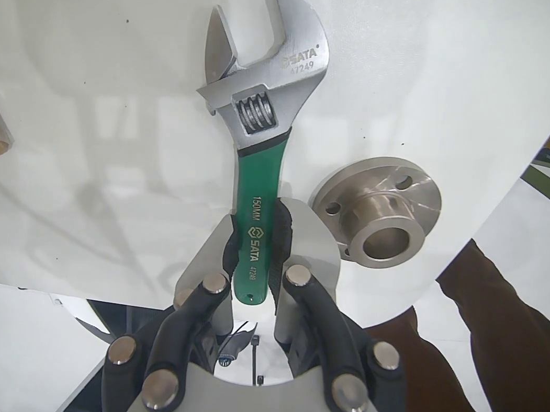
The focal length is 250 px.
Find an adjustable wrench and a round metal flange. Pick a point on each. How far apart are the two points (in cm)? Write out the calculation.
Adjustable wrench: pixel (263, 106), depth ≈ 8.6 cm
Round metal flange: pixel (379, 213), depth ≈ 9.7 cm
Difference in the image plane ≈ 5.9 cm
Depth difference = 9.7 - 8.6 = 1.1 cm
Straight-line distance = √(difference in the image plane² + depth difference²) = √(5.9² + 1.1²) = 6.0 cm
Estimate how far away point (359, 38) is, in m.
0.08
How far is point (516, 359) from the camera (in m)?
0.36
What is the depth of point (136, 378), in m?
0.07
